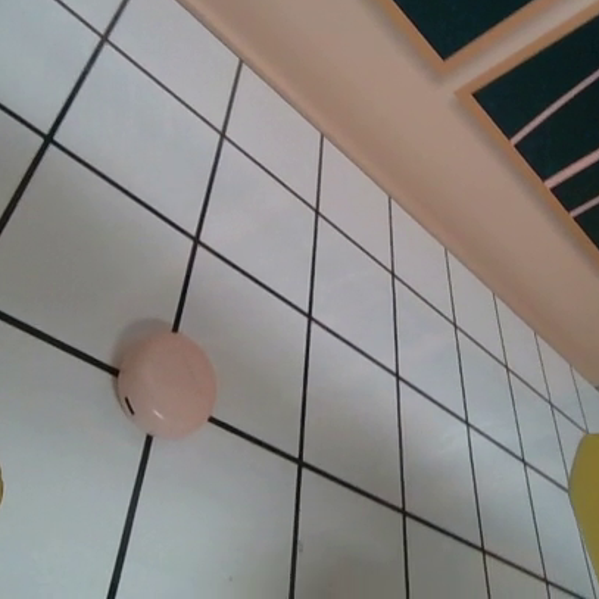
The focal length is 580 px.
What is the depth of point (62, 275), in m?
0.271
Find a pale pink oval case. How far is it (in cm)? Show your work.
Location: (167, 384)
Edges: (143, 339), (191, 433)
Size in the image = √((191 - 143)² + (433 - 339)²) = 106 px
Physical size ≈ 4.9 cm
Depth = focal length × physical size / size in the image = 580 × 4.9 / 106 = 26.8 cm
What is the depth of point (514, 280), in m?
0.700
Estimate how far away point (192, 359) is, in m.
0.280
